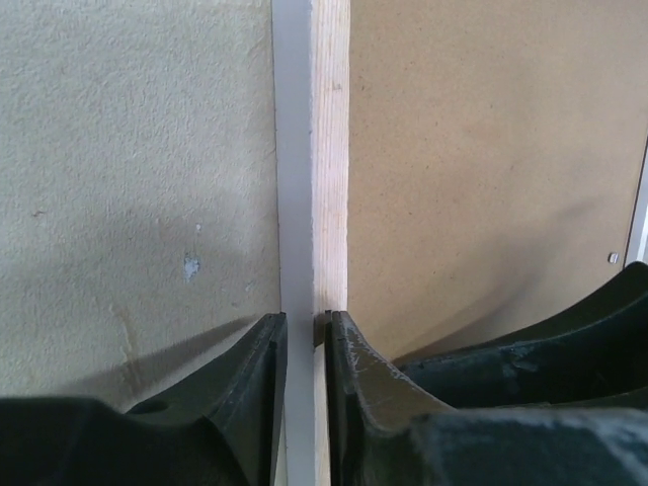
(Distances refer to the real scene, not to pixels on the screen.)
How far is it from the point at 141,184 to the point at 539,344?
165mm

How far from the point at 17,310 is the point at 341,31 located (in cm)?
12.5

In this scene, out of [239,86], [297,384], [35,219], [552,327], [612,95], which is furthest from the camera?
[612,95]

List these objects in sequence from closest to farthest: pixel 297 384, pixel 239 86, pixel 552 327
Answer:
1. pixel 239 86
2. pixel 297 384
3. pixel 552 327

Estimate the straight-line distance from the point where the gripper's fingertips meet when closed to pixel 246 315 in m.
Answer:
0.022

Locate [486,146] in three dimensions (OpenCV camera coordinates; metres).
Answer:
(0.081, -0.048, 0.216)

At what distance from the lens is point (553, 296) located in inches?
12.02

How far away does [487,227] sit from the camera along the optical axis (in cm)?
23.1

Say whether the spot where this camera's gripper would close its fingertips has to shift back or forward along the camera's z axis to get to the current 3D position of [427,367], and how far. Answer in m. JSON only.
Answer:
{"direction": "forward", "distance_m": 0.035}

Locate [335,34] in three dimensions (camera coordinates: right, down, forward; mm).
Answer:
(4, -68, 141)

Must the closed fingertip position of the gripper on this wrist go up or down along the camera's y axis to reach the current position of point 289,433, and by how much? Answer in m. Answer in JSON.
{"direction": "down", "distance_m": 0.045}

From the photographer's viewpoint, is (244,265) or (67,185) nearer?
(67,185)

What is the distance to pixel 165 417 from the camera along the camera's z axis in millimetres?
64

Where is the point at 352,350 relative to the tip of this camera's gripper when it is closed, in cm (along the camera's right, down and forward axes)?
(1.3, 0.0, -4.3)

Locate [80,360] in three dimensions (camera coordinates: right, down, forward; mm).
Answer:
(-69, 33, 123)

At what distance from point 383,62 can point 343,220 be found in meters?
0.064

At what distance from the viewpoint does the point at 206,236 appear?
13.8 centimetres

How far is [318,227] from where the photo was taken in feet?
0.471

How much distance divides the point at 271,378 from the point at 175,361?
0.048 metres

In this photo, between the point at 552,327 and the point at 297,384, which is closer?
the point at 297,384

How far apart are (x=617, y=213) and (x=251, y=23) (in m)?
0.341

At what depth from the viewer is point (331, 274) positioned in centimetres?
15.0

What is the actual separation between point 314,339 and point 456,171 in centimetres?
10.8

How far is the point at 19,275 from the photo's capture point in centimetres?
11.0

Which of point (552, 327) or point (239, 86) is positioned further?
point (552, 327)

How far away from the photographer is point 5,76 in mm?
100

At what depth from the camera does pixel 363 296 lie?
0.182m
